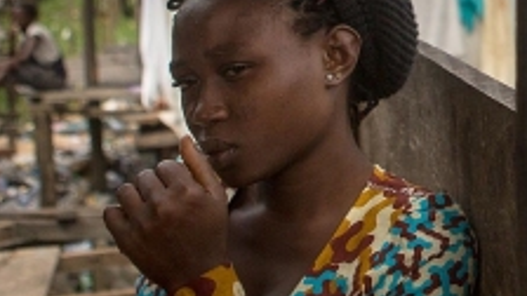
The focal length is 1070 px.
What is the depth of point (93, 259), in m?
4.309
